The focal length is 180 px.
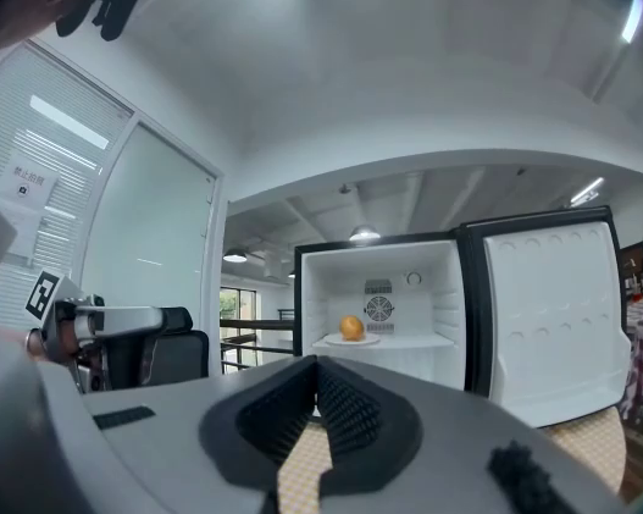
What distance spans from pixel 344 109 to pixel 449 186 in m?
3.299

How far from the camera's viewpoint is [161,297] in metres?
1.009

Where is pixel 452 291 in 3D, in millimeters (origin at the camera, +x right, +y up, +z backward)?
(305, -78, -375)

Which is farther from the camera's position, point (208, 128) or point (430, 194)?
point (430, 194)

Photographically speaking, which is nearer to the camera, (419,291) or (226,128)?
(419,291)

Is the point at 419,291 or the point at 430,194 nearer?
the point at 419,291

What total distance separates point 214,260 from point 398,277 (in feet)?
4.797

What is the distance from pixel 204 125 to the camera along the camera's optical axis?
143.6 cm

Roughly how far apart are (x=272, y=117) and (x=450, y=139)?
6.422 ft

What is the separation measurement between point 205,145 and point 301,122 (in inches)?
40.17

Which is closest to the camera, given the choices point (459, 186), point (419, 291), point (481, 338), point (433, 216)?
point (481, 338)

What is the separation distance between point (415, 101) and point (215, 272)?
2438mm

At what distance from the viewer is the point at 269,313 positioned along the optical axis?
5.696m

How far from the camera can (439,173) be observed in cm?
326.2

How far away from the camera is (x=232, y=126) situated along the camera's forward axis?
5.928ft

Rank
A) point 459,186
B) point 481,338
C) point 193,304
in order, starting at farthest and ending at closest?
point 459,186 → point 193,304 → point 481,338

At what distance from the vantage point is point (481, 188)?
3283 millimetres

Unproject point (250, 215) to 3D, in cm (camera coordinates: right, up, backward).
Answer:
(-153.3, 90.9, -381.2)

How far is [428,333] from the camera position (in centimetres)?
50.3

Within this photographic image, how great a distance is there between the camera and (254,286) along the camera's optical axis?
563.8cm

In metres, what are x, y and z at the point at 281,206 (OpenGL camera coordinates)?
(-0.831, 1.041, -3.706)

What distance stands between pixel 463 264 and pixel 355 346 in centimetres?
32.4

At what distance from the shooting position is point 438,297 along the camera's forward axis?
0.465 meters
